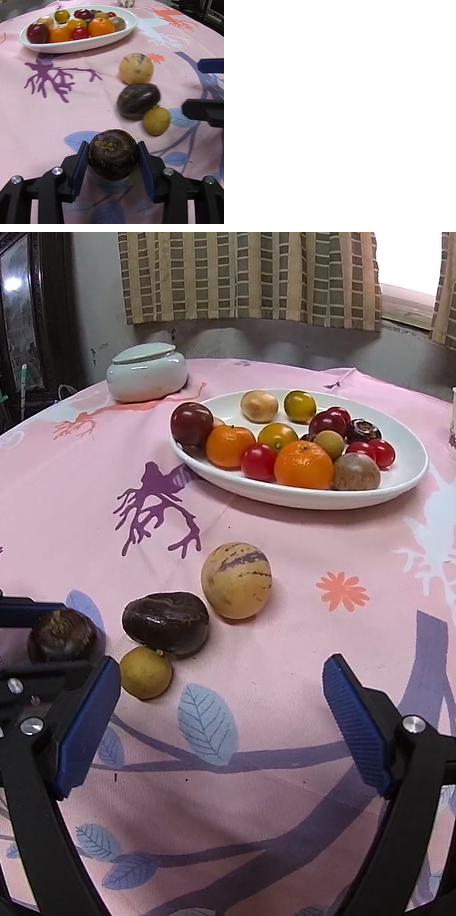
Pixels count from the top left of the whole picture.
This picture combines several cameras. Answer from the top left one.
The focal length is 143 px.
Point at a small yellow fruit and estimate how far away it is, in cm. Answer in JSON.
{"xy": [156, 121], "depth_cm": 12.4}
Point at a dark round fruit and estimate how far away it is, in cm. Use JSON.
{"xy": [113, 153], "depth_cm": 10.2}
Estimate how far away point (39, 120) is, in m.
0.145
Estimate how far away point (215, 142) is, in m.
0.131
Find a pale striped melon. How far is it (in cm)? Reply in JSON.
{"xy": [136, 67], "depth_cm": 15.2}
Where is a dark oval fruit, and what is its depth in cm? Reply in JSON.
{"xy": [138, 101], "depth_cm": 12.7}
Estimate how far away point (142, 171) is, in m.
0.095
